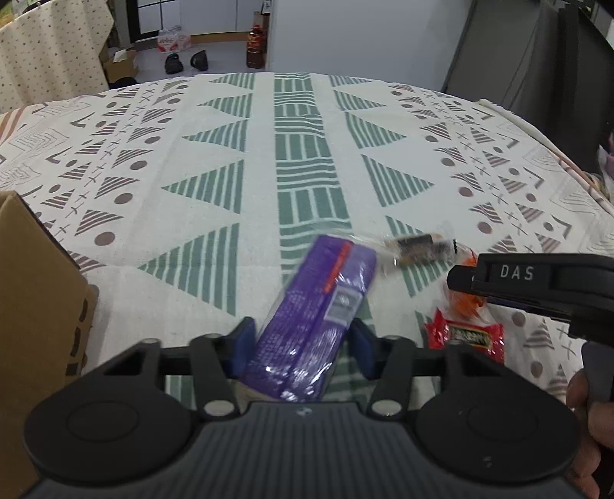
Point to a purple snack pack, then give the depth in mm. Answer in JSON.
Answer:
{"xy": [319, 307], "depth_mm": 142}

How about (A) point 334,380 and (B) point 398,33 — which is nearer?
(A) point 334,380

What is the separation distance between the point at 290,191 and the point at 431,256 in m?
0.122

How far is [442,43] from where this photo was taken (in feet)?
3.314

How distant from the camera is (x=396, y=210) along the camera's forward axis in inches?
8.97

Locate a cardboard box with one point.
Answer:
(35, 326)

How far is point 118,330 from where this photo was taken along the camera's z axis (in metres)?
0.146

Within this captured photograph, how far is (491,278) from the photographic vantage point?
0.118 meters

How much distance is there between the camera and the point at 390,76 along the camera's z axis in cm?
119.8

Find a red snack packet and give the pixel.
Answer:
[466,338]

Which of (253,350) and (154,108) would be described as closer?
(253,350)

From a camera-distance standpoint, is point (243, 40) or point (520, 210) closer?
point (520, 210)

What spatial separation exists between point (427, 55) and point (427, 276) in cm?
145.8

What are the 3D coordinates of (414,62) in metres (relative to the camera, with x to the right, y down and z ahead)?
(0.562, -0.976, 1.122)

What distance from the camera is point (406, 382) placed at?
70 millimetres

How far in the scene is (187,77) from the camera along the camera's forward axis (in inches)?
14.17

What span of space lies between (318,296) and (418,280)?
3.37 inches

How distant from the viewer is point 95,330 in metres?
0.142

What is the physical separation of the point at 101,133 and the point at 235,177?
23.2 cm

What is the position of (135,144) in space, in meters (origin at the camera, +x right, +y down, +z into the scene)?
(-0.186, -0.124, 0.259)
